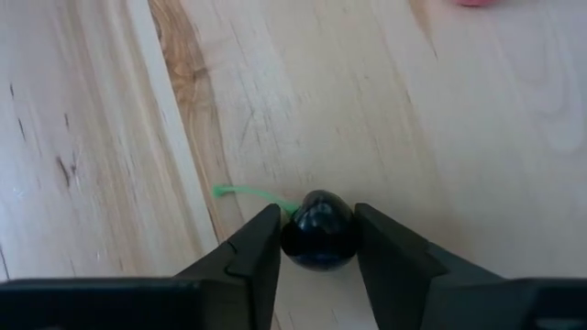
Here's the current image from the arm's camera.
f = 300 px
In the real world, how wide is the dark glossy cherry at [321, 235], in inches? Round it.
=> 1 inch
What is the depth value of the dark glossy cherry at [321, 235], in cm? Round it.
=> 9 centimeters
